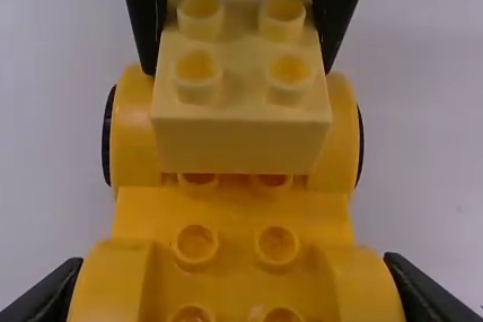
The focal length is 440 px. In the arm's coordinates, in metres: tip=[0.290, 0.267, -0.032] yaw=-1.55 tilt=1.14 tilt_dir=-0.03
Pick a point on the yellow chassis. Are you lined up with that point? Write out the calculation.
Yellow chassis: pixel (231, 217)
Going straight down, the gripper lands at: (236, 281)
Gap right in the picture ~ -0.002 m
Gap up in the picture ~ 0.011 m
Picture right, in the arm's axes = (cos(yaw), sin(yaw)) = (cos(-1.55), sin(-1.55)) = (0.021, -1.000)
Picture up, in the arm's axes = (-sin(yaw), cos(yaw)) = (1.000, 0.021)
Move = gap right * picture right + gap up * picture up = -0.002 * (0.021, -1.000) + 0.011 * (1.000, 0.021) = (0.011, 0.002) m
Goal = tip + move = (0.290, 0.267) + (0.011, 0.002) = (0.301, 0.269) m
Distance to move = sqrt(0.011**2 + 0.002**2) = 0.011 m
Lined up (within 0.02 m)? 0.011 < 0.02, so yes
